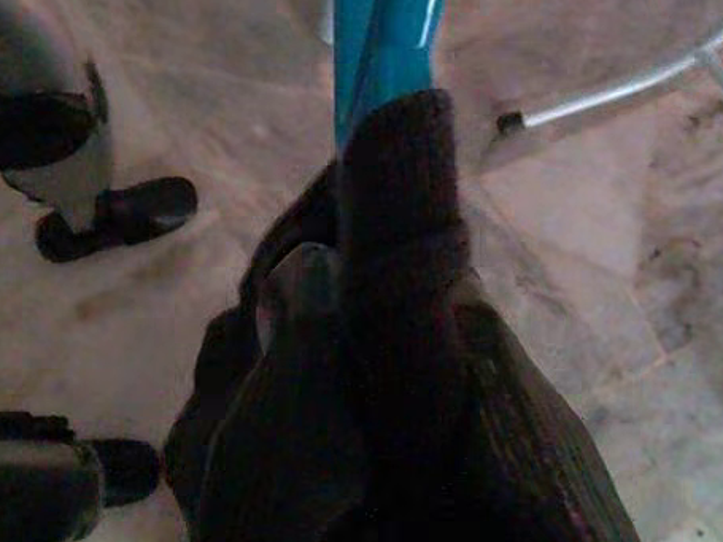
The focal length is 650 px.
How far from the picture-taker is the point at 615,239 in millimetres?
839

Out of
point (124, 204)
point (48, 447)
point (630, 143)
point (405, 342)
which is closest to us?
point (405, 342)

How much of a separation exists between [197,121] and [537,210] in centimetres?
44.8

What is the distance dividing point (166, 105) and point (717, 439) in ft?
2.55

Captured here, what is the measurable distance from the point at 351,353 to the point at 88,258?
2.397 ft

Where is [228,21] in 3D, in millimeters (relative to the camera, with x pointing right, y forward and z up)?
(-180, 842, 337)

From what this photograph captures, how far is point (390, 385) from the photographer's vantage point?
62mm

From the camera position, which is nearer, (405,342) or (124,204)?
(405,342)

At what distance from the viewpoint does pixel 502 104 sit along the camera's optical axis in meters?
0.87

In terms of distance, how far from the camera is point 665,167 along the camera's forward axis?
2.888 ft

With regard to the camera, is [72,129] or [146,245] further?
[146,245]

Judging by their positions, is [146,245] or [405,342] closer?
[405,342]

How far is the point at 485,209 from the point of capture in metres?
0.82

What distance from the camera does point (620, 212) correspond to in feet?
2.79

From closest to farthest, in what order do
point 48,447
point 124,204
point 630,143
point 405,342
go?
1. point 405,342
2. point 48,447
3. point 124,204
4. point 630,143

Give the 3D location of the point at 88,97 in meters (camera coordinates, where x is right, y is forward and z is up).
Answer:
(-0.178, 0.404, 0.113)

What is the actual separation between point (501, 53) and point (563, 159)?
175 millimetres

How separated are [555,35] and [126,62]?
59.5cm

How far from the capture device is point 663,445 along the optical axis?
0.77m

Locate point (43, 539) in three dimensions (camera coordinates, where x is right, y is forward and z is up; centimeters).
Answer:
(-16.9, 34.1, -14.2)

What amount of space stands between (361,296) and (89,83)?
1.344 ft

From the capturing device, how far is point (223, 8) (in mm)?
846

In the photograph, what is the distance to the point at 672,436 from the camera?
0.78 meters
